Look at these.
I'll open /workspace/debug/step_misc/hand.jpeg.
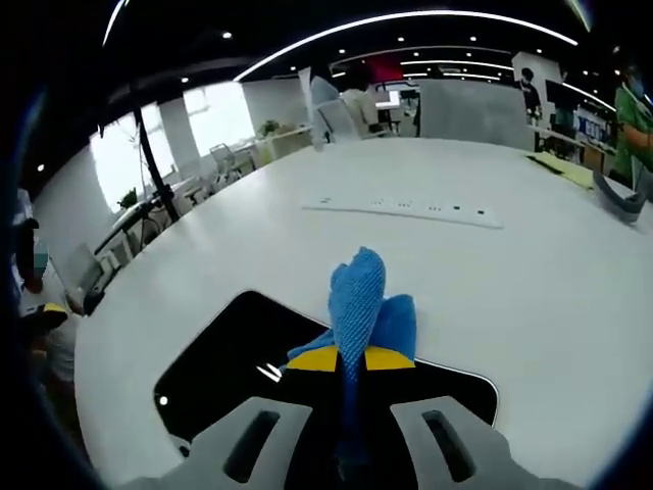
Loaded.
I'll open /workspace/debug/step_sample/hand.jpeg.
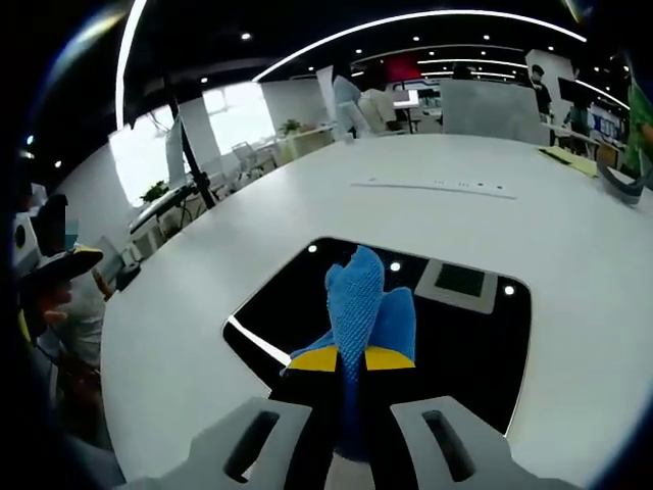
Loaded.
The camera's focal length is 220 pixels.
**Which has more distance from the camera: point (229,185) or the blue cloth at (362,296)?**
Point (229,185).

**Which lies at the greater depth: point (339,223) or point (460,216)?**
Point (339,223).

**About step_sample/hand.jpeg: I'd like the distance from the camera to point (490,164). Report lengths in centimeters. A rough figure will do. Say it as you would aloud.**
Thirty-six centimetres.

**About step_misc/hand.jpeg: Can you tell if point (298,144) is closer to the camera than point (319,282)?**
Nope.

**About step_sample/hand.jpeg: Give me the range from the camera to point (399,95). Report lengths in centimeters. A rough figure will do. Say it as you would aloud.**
Two hundred eighteen centimetres.

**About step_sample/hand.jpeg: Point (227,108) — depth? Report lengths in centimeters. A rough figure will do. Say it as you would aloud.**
Three hundred fifty-three centimetres.

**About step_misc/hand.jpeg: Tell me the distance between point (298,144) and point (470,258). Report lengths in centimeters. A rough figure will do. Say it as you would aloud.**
Three hundred ninety-nine centimetres.

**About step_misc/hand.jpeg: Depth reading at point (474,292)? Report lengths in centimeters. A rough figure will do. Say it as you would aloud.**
Fifteen centimetres.

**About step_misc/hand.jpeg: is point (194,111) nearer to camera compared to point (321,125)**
Nope.

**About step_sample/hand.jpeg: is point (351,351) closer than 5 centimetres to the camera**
Nope.

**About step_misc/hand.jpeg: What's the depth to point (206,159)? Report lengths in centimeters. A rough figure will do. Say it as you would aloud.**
Three hundred sixty centimetres.

